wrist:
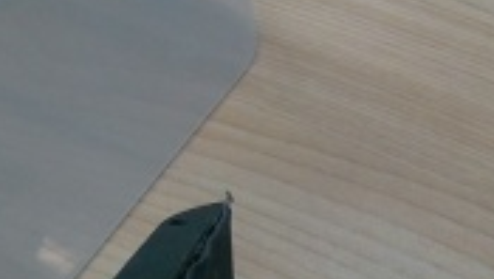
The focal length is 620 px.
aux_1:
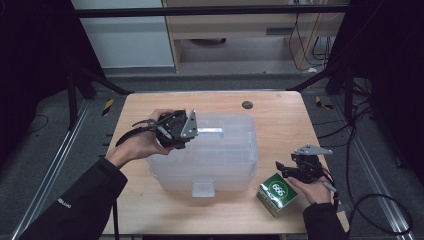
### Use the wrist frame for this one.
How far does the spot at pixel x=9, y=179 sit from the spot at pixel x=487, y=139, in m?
0.145 m

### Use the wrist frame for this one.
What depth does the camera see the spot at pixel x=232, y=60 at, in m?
0.229 m

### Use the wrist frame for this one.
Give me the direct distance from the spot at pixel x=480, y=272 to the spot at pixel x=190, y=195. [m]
0.097 m

